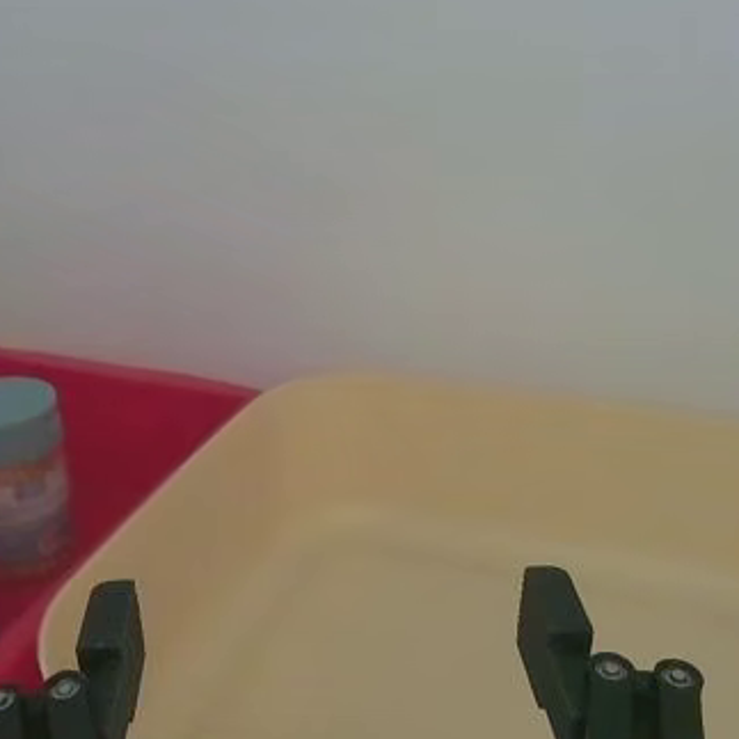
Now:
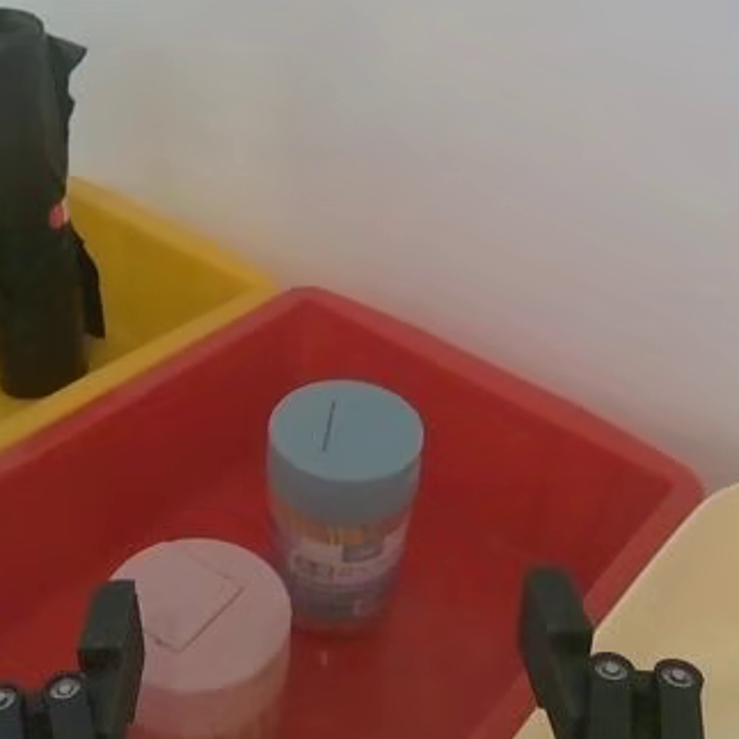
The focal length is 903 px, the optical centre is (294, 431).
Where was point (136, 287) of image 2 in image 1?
out of view
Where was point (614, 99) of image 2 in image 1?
[146, 164]
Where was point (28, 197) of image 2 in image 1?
out of view
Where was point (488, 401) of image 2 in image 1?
[114, 385]
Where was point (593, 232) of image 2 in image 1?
[163, 258]
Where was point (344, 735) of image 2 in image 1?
hidden
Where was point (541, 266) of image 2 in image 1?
[138, 294]
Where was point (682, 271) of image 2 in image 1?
[225, 268]
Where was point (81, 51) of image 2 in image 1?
out of view
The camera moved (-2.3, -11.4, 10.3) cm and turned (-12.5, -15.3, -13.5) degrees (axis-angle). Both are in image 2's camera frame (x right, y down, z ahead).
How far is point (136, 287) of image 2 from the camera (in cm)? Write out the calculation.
Match in image 1: out of view, so can't triangulate
Estimated depth ≈ 42.4 cm
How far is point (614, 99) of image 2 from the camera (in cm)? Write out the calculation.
Match in image 1: (146, 164)
Lens distortion: small
With the camera's turn undone = (146, 164) rotated by (12.5, 15.3, 13.5) degrees = (483, -70)
Parallax in y = -70 - 99 = -169 px
Pixels from centre = -70 - 431 = -501 px
Depth = (focal length · move down - pixels from centre · move ahead) / parallax = (903 · (-11.4) - (-501) · 10.3) / (-169) = (-10294.2 - (-5160.3)) / (-169) = -5133.9 / (-169) = 30.4 cm
